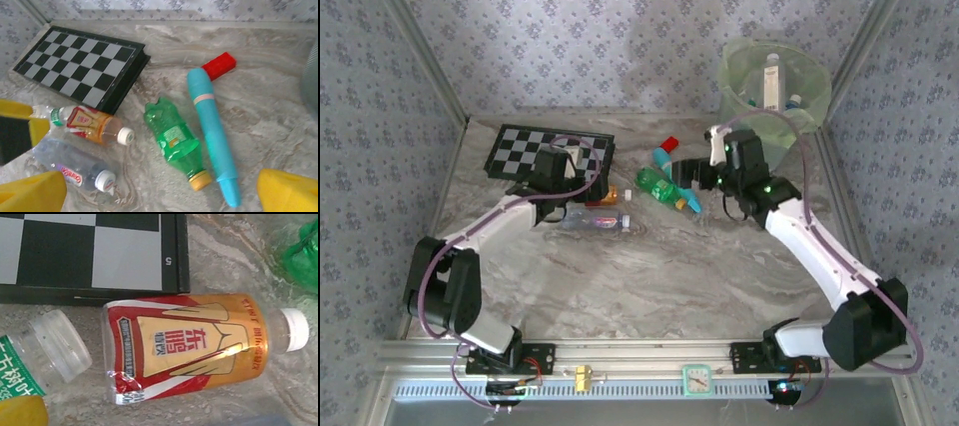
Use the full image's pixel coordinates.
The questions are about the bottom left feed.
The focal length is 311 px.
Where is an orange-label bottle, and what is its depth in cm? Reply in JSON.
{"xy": [192, 354], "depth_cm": 16.6}
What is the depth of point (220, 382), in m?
0.180
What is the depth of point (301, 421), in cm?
23.3
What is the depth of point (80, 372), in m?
0.171
